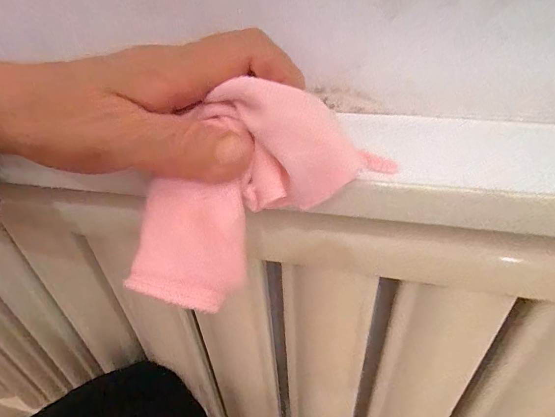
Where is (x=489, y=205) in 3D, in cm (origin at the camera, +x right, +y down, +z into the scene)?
(8.6, -0.1, 14.1)

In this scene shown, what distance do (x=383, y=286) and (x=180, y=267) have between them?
0.163 meters

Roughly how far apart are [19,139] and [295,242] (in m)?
0.144

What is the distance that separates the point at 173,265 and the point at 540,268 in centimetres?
18.6

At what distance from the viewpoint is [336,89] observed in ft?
0.696

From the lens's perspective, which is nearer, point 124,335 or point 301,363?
point 301,363

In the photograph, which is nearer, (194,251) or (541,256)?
(194,251)

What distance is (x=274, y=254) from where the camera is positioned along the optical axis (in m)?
0.224

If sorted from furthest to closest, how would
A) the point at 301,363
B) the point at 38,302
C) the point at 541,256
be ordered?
the point at 38,302 > the point at 301,363 > the point at 541,256

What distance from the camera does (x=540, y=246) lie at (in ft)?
0.576

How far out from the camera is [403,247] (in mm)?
197

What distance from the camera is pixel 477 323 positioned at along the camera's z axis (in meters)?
0.241

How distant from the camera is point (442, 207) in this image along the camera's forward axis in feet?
0.479

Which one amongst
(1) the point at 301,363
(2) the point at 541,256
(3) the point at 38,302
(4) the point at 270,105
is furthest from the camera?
(3) the point at 38,302

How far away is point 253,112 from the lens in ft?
0.448

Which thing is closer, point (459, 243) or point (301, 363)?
point (459, 243)

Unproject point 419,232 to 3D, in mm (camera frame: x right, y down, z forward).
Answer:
(77, 13, 190)

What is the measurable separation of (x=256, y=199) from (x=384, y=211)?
0.056 m

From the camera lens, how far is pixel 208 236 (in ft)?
0.494

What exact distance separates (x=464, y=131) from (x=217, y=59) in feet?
0.478

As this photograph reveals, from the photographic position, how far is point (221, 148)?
13.9 centimetres

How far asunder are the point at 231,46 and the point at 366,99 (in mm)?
99

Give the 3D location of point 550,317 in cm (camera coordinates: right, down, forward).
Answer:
(17.1, 6.8, 21.8)
